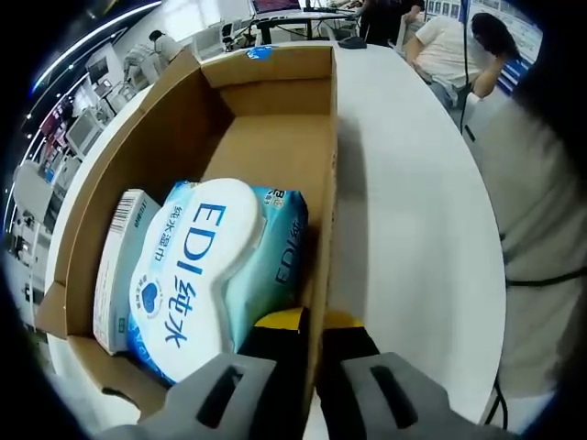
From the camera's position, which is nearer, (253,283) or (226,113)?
(253,283)

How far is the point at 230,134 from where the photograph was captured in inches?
7.98

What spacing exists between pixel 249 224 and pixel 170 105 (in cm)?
15.8

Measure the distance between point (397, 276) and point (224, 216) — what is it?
121mm

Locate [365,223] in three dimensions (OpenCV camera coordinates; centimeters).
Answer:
(4.7, 0.0, 14.6)

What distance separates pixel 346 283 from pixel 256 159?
14.0 cm

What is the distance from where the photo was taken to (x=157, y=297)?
71 millimetres

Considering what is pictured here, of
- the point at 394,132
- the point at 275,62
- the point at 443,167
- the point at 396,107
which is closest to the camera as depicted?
the point at 275,62

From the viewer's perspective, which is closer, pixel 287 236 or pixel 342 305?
pixel 287 236

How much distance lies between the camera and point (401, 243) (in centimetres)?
13.6

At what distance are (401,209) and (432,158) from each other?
0.089m

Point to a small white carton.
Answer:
(116, 266)

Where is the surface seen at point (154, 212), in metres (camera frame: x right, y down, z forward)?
(-0.108, -0.008, 0.109)

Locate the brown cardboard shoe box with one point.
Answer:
(147,137)

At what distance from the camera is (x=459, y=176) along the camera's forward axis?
0.527 ft

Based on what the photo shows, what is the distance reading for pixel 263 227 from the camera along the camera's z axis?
9.0cm

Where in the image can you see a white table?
[413,211]

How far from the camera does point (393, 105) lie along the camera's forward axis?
0.216 metres

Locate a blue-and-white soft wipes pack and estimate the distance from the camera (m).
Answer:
[197, 275], 0.075 m

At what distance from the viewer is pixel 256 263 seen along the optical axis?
0.084 meters

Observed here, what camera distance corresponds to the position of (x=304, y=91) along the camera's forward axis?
6.91 inches
